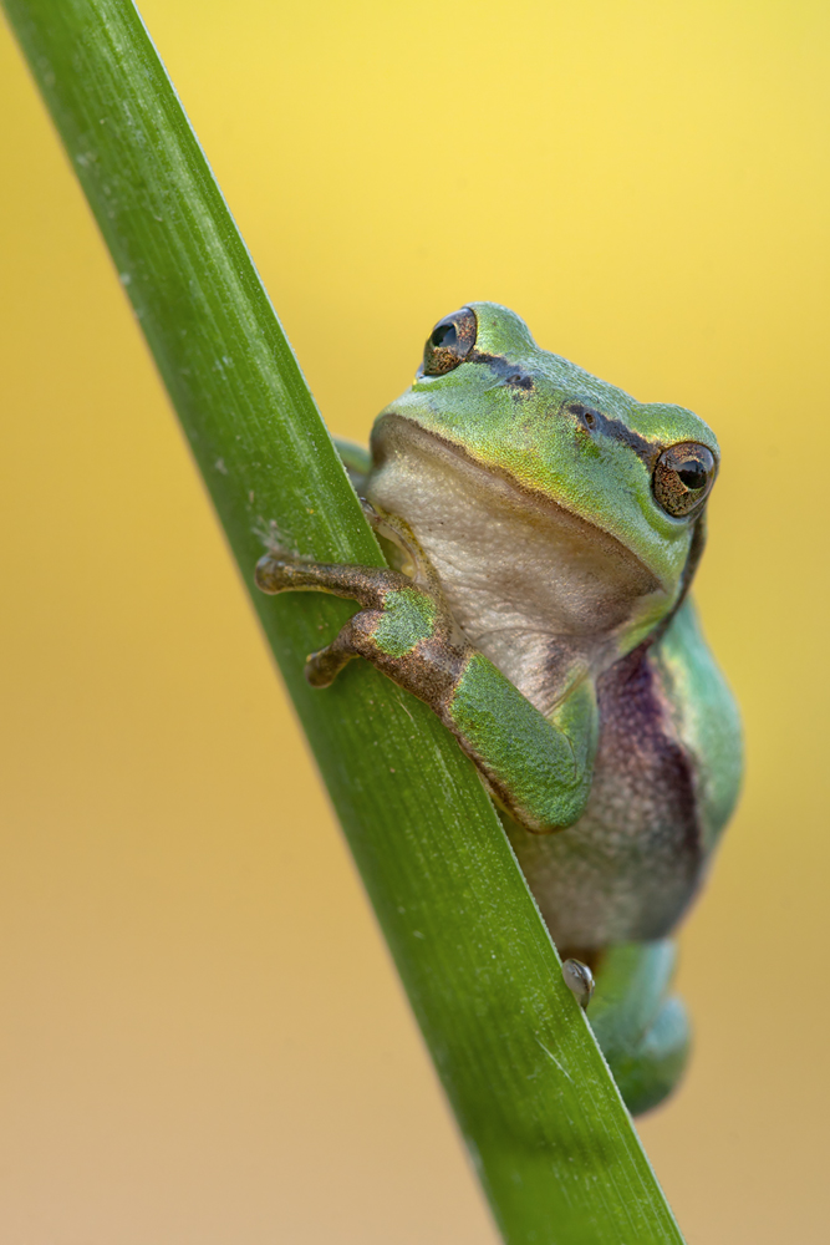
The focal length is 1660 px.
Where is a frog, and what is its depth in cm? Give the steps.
Location: (554, 645)
Opposite edges: (461, 309), (678, 1081)
Size in the image = √((678 - 461)² + (1081 - 309)²) = 802 px
Real size ≈ 3.5 cm
Depth = focal length × real size / size in the image = 1660 × 3.5 / 802 = 7.2 cm
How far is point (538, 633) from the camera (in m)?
0.07
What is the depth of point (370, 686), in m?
0.06
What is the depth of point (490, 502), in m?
0.07
